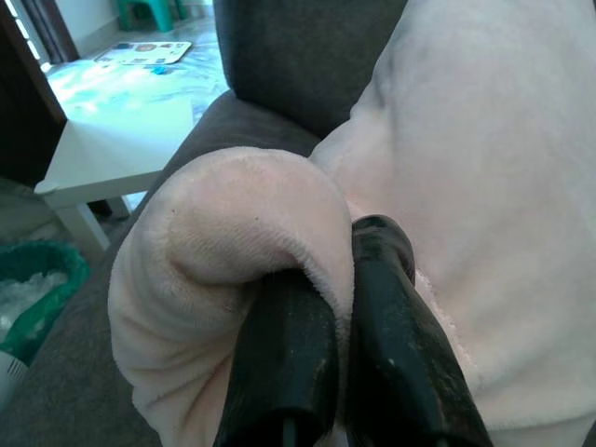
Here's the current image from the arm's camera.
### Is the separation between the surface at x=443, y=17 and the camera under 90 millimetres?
No

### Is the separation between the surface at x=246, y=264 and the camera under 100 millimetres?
Yes

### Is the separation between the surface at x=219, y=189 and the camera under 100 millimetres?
Yes

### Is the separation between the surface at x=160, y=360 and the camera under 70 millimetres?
No

